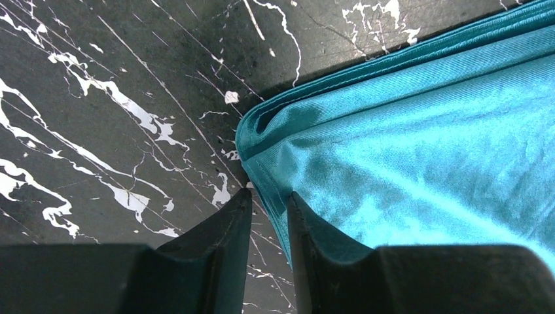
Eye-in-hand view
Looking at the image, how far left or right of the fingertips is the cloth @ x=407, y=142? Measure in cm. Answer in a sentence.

Centering the tool tip on the cloth @ x=407, y=142 calls for a sideways translation of 7.0 cm to the right.

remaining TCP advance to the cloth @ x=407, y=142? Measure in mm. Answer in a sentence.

The approach depth from the fingertips to the cloth @ x=407, y=142 is about 16 mm.

